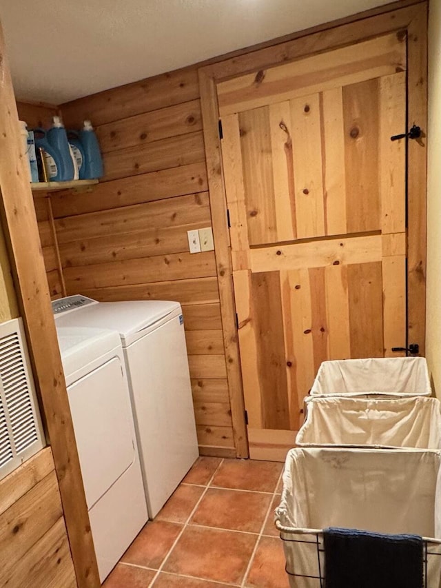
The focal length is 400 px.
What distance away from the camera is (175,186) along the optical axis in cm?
226

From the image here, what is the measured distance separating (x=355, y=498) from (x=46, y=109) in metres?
2.51

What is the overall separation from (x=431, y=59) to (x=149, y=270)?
1706mm

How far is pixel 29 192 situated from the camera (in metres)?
1.15

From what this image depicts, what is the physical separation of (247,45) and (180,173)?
2.30ft

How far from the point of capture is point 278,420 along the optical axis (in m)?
2.33

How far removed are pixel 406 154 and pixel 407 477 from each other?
1.37 metres

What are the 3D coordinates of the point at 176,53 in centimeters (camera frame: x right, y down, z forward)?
(-21, -115, 194)

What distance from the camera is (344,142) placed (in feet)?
6.31

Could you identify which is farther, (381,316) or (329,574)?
(381,316)

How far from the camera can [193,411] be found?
8.20 feet

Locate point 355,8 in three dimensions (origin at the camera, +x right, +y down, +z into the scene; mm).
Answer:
(578, -1224, 1731)

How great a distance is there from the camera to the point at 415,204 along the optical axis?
1863 mm

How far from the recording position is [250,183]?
2.11 metres

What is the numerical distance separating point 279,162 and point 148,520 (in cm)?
193

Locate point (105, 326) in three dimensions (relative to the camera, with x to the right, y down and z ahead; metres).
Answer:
(-0.55, 0.16, 1.94)

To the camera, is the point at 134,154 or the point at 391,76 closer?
the point at 391,76

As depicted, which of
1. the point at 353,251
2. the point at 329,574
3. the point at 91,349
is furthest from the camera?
the point at 353,251

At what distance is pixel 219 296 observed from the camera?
2303 millimetres

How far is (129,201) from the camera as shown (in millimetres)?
2379

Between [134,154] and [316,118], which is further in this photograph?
[134,154]

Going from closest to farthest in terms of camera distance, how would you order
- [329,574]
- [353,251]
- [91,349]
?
[329,574], [91,349], [353,251]

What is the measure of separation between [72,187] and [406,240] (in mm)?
1908
